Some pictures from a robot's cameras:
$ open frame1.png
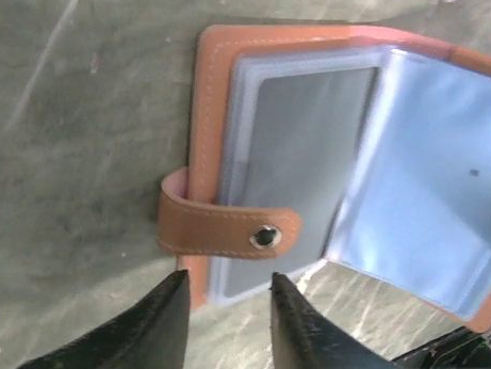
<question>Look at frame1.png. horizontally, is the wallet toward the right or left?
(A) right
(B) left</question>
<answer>(A) right</answer>
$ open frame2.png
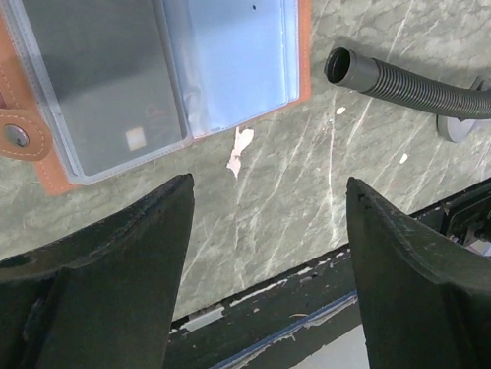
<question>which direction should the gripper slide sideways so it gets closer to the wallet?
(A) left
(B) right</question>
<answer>(A) left</answer>
